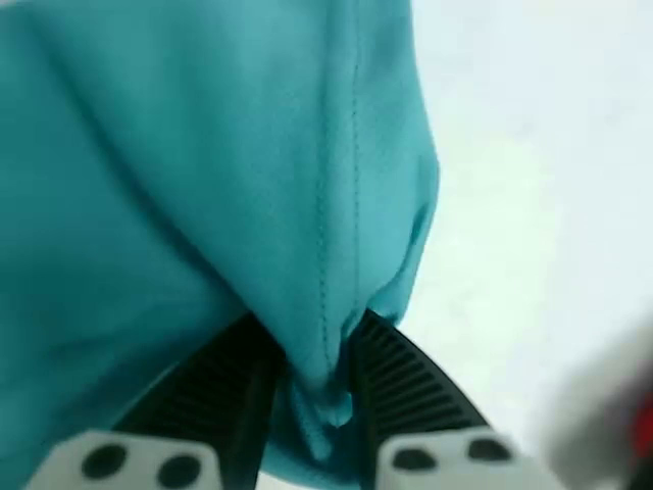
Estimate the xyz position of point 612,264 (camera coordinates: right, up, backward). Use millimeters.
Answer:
(99, -7, -166)

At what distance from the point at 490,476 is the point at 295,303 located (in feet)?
0.215

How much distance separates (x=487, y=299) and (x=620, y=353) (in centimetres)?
5.7

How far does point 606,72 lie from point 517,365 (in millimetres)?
108

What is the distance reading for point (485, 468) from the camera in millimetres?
71

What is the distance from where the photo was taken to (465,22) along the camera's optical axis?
0.143 metres

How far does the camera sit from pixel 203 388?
96 millimetres

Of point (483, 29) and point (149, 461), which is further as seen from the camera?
point (483, 29)

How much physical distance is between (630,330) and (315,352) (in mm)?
127

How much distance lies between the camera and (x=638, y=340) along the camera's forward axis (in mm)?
175

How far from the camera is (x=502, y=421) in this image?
7.37 inches

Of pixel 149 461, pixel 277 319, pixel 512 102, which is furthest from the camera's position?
pixel 512 102

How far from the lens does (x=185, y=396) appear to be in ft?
0.304

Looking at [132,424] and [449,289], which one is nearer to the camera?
[132,424]

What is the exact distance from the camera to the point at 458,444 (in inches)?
2.98

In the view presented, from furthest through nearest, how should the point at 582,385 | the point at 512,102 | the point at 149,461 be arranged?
the point at 582,385, the point at 512,102, the point at 149,461

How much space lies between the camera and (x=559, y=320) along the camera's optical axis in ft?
0.568

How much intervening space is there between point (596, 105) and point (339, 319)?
10.8 centimetres

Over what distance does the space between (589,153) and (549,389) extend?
9.2 cm

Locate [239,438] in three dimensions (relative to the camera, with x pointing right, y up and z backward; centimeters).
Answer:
(-1.8, -3.5, -8.4)

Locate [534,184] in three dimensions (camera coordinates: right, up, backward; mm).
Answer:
(68, 21, -158)

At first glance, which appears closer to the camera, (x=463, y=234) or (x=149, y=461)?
(x=149, y=461)

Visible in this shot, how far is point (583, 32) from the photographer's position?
14.2 centimetres
